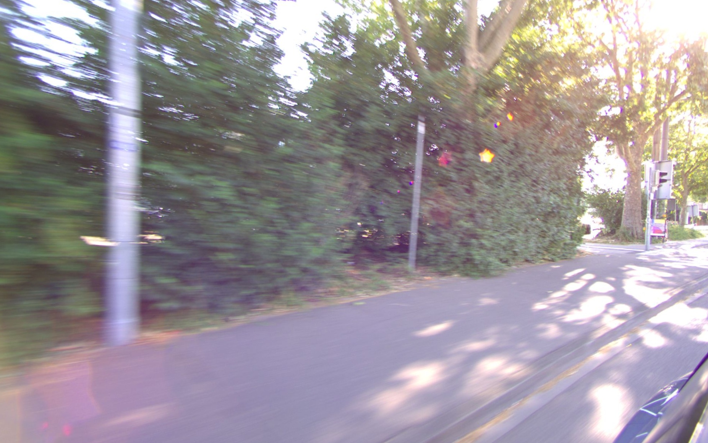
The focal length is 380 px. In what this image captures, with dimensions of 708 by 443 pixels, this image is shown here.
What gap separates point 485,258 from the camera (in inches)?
311

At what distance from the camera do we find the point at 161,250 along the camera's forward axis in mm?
4272

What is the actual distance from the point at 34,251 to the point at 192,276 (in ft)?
5.18

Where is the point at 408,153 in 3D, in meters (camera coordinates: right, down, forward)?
(1.09, -1.32, 7.65)

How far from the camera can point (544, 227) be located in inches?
411

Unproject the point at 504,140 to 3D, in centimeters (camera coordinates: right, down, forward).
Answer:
(345, -178, 879)

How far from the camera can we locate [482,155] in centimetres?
817

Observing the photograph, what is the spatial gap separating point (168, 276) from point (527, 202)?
841cm

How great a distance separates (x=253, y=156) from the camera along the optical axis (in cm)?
476

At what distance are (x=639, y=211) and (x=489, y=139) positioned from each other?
54.7 ft

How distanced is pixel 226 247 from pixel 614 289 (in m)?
6.54

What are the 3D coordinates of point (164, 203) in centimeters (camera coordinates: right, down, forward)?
(-217, -19, 430)

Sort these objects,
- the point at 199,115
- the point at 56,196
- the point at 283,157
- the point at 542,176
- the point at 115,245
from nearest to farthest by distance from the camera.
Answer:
the point at 56,196 < the point at 115,245 < the point at 199,115 < the point at 283,157 < the point at 542,176

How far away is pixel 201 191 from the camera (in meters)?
4.09

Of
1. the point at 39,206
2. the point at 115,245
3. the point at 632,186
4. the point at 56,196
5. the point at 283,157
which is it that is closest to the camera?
the point at 39,206

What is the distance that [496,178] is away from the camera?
8.63m

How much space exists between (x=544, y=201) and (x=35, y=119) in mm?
9836

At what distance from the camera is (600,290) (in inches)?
262

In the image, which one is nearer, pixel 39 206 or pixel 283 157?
pixel 39 206

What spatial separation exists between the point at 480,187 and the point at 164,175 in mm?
6260

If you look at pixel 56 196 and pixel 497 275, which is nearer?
pixel 56 196

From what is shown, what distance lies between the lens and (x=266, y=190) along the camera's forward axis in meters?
4.95
